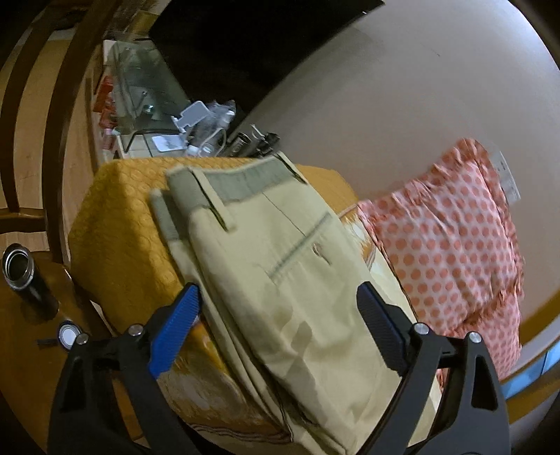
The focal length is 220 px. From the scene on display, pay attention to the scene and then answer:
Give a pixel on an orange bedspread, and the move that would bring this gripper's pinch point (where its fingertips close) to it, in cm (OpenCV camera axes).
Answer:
(119,230), offset (-10.5, -3.4, -1.8)

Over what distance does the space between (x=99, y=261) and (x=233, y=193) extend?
13.7cm

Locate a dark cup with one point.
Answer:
(24, 276)

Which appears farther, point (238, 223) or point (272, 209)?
point (272, 209)

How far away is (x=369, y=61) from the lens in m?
0.494

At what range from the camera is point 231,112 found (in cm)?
52.8

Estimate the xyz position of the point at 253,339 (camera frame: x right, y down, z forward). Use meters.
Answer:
(-0.013, 0.056, 0.100)

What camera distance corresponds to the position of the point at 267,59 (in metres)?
0.479

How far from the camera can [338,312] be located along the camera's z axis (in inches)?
6.41

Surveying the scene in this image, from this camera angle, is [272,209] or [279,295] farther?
[272,209]

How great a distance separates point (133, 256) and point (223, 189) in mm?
78

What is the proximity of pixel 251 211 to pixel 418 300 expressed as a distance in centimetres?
51.8

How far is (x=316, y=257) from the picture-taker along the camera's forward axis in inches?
7.13

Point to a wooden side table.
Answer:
(28, 349)

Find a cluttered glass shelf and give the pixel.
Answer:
(147, 84)

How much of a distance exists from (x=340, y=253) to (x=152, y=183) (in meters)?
0.174

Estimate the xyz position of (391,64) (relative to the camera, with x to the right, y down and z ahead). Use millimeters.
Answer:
(361, -532, 465)

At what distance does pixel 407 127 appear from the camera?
1.674ft

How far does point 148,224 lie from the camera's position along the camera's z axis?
0.109 metres

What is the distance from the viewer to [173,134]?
1.712 ft

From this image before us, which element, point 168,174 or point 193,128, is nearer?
point 168,174
